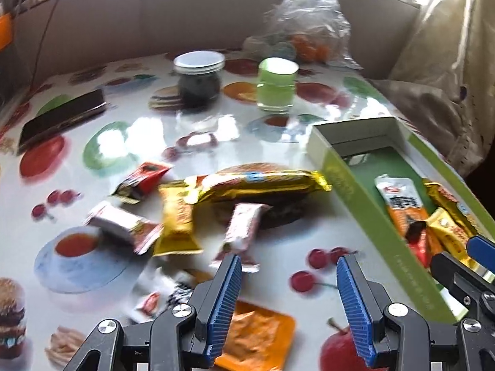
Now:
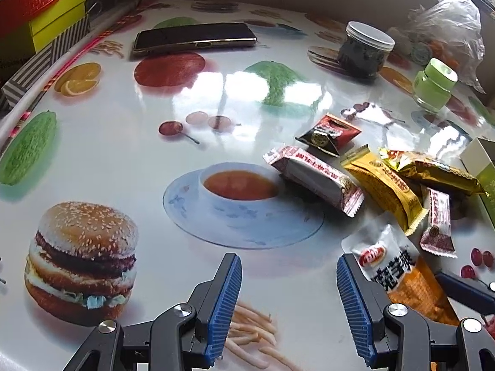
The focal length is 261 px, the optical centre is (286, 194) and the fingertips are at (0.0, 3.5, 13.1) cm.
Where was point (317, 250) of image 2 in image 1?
[121, 287]
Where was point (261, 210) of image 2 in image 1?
[87, 262]
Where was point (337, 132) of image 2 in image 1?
[140, 178]
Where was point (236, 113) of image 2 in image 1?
[79, 183]
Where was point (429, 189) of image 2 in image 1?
[239, 204]
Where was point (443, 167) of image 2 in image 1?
[255, 177]
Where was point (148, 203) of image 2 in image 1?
[26, 271]
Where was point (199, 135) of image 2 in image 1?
[54, 211]
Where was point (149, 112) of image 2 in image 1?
[26, 199]
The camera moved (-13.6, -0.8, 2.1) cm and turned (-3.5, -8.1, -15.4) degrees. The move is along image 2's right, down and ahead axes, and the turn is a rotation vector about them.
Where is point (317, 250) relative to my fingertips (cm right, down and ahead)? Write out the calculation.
In image 1: (121, 287)
Lens distortion: too large to triangulate
Depth by eye ≈ 16.5 cm
Right of the camera = (x - centre x) * depth / focal length = (317 - 286) * 16.5 / 261 = 2.0 cm
Down from the camera = (y - centre y) * depth / focal length = (250 - 194) * 16.5 / 261 = 3.5 cm
Offset = (right, down, depth) - fingertips = (2.0, 3.5, 16.5) - (0.0, 3.5, 13.1) = (2.0, 0.0, 3.4) cm
Between the fingers? no
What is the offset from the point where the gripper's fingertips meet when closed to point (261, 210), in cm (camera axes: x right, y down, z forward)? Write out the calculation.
In image 1: (87, 262)
Lens distortion: too large to triangulate
Depth by eye ≈ 17.2 cm
Right of the camera = (x - centre x) * depth / focal length = (261 - 286) * 17.2 / 261 = -1.6 cm
Down from the camera = (y - centre y) * depth / focal length = (210 - 194) * 17.2 / 261 = 1.1 cm
Offset = (right, down, depth) - fingertips = (-1.6, 1.1, 17.2) - (0.0, 3.5, 13.1) = (-1.6, -2.4, 4.1) cm
Between the fingers? no
